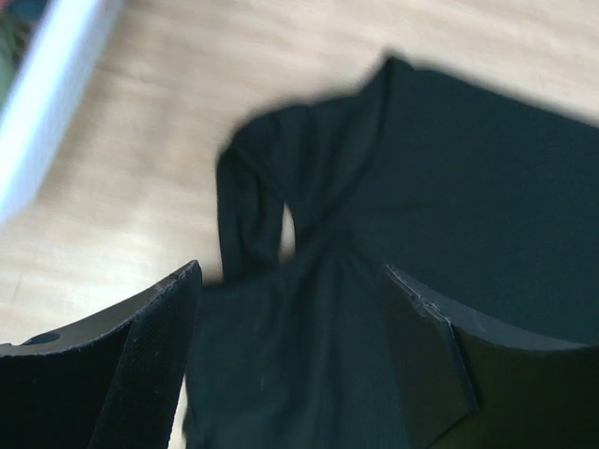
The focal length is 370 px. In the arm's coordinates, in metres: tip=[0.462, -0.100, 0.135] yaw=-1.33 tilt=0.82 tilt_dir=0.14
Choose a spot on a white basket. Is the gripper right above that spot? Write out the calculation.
White basket: pixel (69, 39)
Where the gripper would land: (276, 241)
Error right in the image ≈ -0.091 m
Error up in the image ≈ 0.095 m
Image right, in the arm's axes = (cos(yaw), sin(yaw)) = (cos(-1.33), sin(-1.33)) = (0.238, -0.971)
Image up, in the arm's axes = (-sin(yaw), cos(yaw)) = (0.971, 0.238)
Move = error right * image right + error up * image up = -0.091 * (0.238, -0.971) + 0.095 * (0.971, 0.238) = (0.071, 0.111) m
Target = tip + move = (0.462, -0.100) + (0.071, 0.111) = (0.533, 0.011) m
Distance to move = sqrt(0.071^2 + 0.111^2) = 0.132 m
Lined up (within 0.02 m)? 0.132 >= 0.02, so no
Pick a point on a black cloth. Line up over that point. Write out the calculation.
Black cloth: pixel (445, 180)
Where the gripper would land: (276, 241)
Error right in the image ≈ 0.126 m
Error up in the image ≈ 0.045 m
Image right, in the arm's axes = (cos(yaw), sin(yaw)) = (cos(-1.33), sin(-1.33)) = (0.238, -0.971)
Image up, in the arm's axes = (-sin(yaw), cos(yaw)) = (0.971, 0.238)
Move = error right * image right + error up * image up = 0.126 * (0.238, -0.971) + 0.045 * (0.971, 0.238) = (0.074, -0.112) m
Target = tip + move = (0.462, -0.100) + (0.074, -0.112) = (0.536, -0.212) m
Distance to move = sqrt(0.074^2 + (-0.112)^2) = 0.134 m
Already lined up (within 0.02 m)? 0.134 >= 0.02, so no
